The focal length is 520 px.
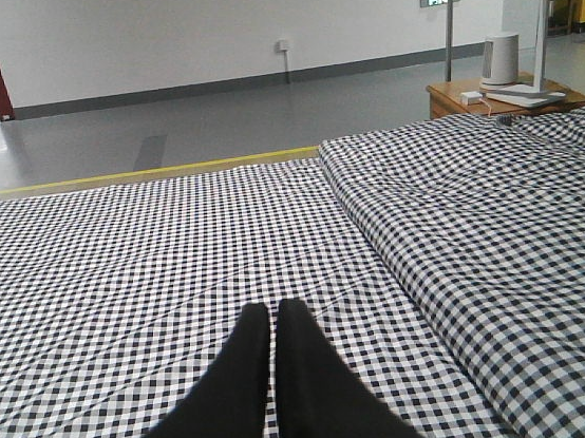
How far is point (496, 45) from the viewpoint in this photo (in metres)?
1.88

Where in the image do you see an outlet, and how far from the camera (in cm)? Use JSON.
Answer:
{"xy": [283, 46], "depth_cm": 460.4}

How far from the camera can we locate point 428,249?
0.88 m

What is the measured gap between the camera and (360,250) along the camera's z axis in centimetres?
103.0

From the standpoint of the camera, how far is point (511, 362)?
639mm

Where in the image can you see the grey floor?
(212,124)

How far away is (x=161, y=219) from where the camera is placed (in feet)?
4.13

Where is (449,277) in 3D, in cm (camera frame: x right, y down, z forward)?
(23.6, 8.8, 80.2)

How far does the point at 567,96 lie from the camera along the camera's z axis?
1752mm

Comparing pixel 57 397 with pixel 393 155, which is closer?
pixel 57 397

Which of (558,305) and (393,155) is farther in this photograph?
(393,155)

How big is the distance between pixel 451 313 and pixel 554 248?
0.693 ft

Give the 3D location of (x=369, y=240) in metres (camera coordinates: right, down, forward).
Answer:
(0.154, 0.043, 1.053)

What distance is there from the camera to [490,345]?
670 millimetres

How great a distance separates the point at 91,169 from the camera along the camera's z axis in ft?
10.59

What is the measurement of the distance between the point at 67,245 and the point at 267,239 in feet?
1.54

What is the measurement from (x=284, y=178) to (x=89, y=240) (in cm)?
51.7
